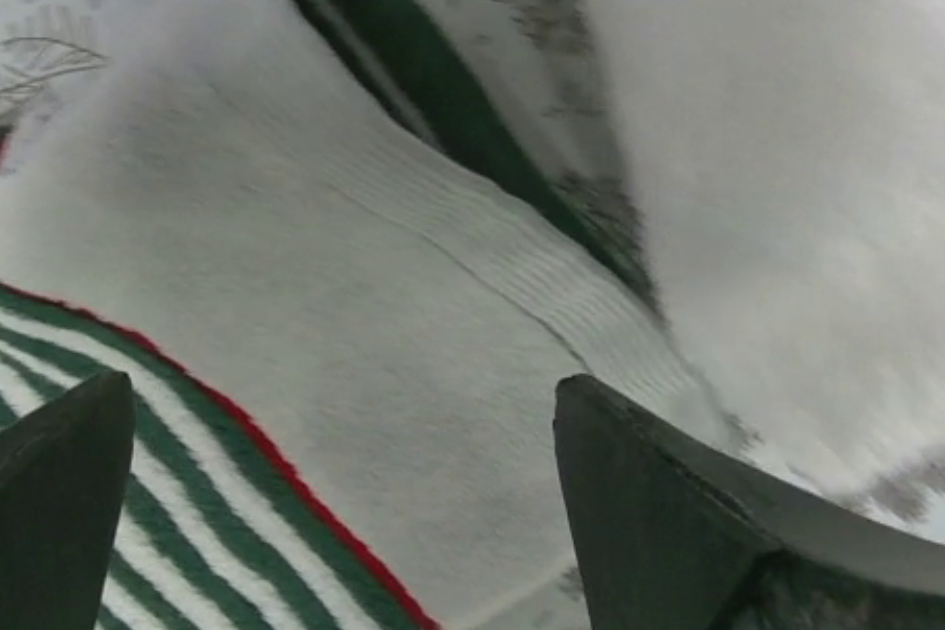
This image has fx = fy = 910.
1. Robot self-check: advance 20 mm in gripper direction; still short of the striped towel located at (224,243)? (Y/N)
Y.
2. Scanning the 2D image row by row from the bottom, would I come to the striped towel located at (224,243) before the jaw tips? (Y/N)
N.
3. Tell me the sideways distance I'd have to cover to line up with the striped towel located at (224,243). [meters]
0.025 left
